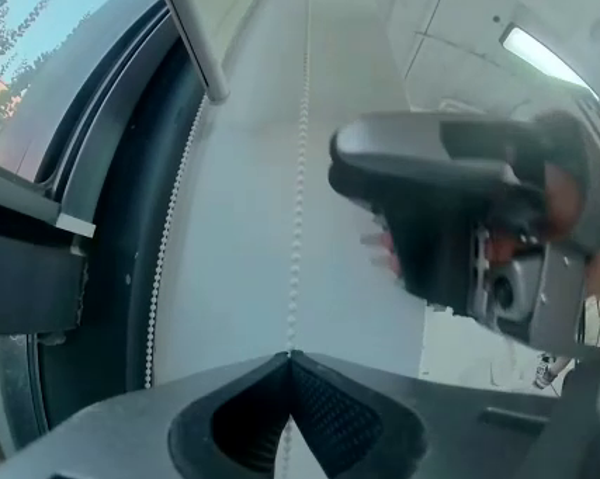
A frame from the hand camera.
Which one is less deep in the scene, the spot at pixel (351, 368) or the spot at pixel (214, 332)?
Answer:
The spot at pixel (351, 368)
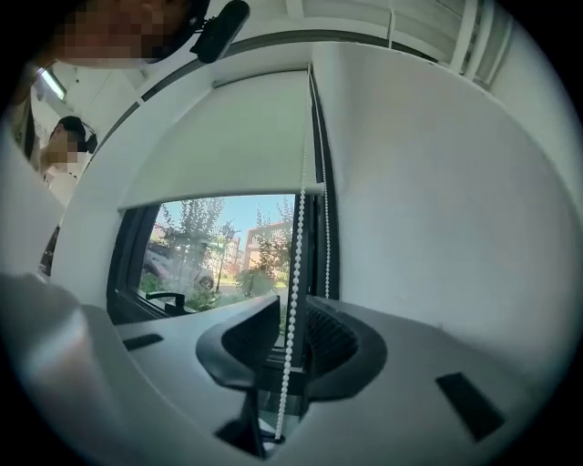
Which one is less deep in the scene, the spot at pixel (265, 349) or the spot at pixel (281, 350)?
Answer:
The spot at pixel (265, 349)
